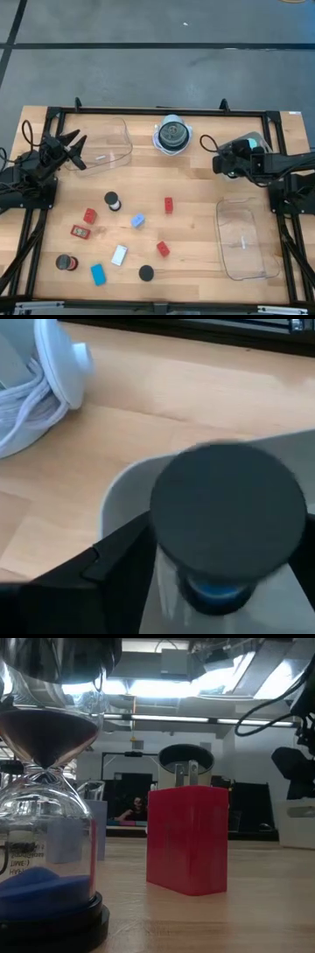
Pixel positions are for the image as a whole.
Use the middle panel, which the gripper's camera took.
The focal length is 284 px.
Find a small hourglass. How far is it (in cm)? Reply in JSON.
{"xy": [227, 525], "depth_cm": 7.7}
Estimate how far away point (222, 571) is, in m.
0.073
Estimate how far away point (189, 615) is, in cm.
16.0
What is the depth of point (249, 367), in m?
0.257
